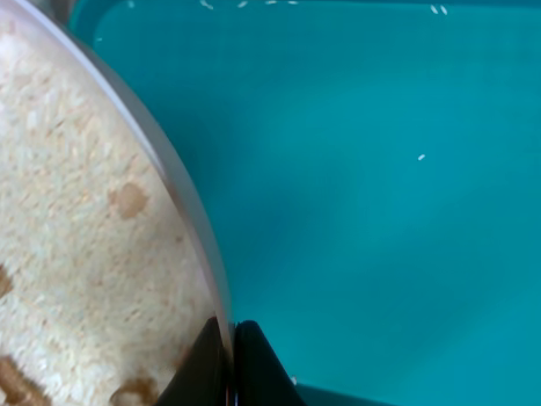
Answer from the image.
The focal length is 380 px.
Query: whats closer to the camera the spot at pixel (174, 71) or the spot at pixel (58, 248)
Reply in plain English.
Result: The spot at pixel (58, 248) is closer.
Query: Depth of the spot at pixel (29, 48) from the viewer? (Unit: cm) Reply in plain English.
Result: It's 9.4 cm away.
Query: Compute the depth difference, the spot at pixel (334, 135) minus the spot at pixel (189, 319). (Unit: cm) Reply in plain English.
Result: The spot at pixel (334, 135) sits 16.4 cm further back.
